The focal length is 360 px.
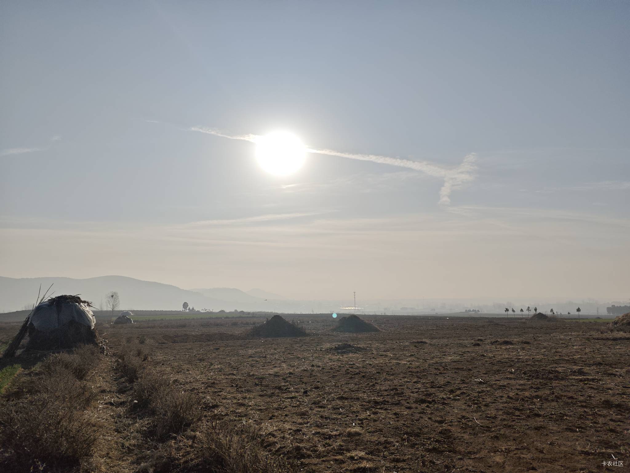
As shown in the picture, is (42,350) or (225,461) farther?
(42,350)

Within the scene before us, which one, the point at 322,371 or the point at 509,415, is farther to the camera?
the point at 322,371

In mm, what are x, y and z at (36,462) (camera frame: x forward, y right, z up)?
(7785, -5989, -4851)

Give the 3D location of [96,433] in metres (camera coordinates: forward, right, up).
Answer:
(9.77, -5.90, -5.32)

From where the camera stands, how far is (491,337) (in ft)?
132

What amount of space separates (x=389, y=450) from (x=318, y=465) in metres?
1.93

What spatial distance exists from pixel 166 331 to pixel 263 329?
21.8m

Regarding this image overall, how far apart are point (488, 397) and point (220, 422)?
32.6 ft

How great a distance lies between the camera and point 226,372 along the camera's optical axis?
71.6 ft

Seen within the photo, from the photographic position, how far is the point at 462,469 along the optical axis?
7957 mm

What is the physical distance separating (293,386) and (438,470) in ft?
33.5

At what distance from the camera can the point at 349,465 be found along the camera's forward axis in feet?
27.7

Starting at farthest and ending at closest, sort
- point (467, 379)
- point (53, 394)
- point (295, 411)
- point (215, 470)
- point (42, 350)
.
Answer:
point (42, 350)
point (467, 379)
point (295, 411)
point (53, 394)
point (215, 470)

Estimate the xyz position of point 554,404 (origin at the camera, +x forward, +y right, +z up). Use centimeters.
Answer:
(1248, 826, -578)

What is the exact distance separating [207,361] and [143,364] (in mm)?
5817

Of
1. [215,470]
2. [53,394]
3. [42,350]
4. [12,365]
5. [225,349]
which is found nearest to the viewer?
[215,470]

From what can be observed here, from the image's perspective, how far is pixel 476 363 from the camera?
2188 cm

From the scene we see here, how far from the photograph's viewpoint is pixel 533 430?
33.2 ft

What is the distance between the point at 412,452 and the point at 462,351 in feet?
70.6

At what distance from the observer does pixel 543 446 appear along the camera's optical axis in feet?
29.4

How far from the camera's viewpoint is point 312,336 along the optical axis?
49.2 m

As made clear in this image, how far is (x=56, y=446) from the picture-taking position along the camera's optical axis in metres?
7.99

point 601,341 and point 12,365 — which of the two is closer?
point 12,365
